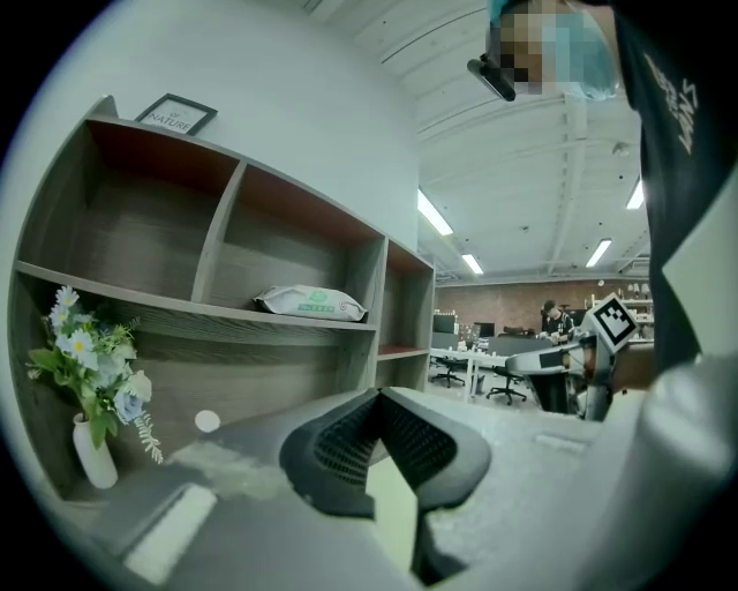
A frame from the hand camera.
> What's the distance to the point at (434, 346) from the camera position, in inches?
100.0 in
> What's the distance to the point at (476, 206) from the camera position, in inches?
87.2 in
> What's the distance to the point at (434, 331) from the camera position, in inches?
102.8 in
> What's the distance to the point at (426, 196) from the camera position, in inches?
67.9 in
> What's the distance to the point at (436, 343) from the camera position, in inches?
99.4 in
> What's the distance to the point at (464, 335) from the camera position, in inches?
95.1 in
